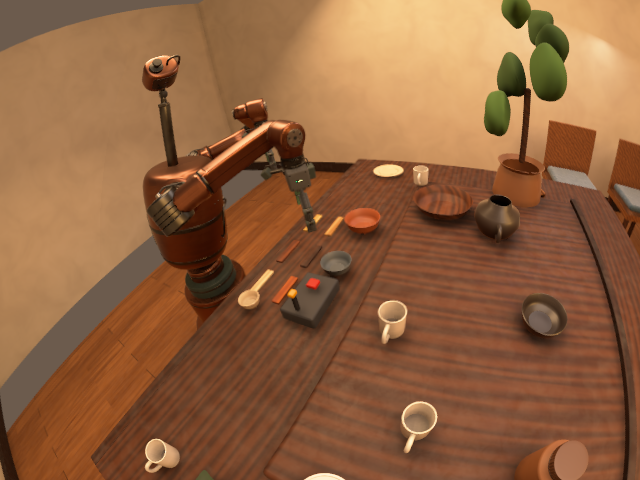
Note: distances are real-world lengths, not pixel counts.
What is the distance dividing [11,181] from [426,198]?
11.407 feet

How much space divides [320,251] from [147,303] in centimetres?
191.0

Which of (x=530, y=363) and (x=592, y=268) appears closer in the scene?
(x=530, y=363)

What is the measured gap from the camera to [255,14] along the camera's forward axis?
8.644 feet

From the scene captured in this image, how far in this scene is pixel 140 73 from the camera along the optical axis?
8.141 feet

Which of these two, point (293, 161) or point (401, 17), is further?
point (401, 17)

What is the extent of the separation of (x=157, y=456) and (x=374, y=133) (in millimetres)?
3276

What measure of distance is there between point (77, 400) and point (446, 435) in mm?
2419

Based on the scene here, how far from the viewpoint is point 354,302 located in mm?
868

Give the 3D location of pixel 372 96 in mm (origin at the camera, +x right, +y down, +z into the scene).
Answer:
(574, -1570, 2760)

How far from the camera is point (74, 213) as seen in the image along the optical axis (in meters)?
2.187

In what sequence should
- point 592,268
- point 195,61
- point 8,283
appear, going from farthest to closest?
point 195,61 > point 8,283 > point 592,268

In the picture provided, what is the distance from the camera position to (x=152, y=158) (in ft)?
9.723

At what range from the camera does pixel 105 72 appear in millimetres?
2089

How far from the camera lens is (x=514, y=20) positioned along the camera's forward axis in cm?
62.0

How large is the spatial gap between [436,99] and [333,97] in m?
1.179

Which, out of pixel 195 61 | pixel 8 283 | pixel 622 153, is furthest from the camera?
pixel 195 61

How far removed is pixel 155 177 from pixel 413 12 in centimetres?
269.0

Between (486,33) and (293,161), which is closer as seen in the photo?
(293,161)

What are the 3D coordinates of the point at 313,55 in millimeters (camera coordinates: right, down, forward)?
(-74, -2112, 2735)

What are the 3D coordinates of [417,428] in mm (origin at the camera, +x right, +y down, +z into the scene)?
(206, 398, 475)

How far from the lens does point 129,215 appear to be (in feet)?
9.268

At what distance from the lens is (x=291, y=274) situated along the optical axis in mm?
1027
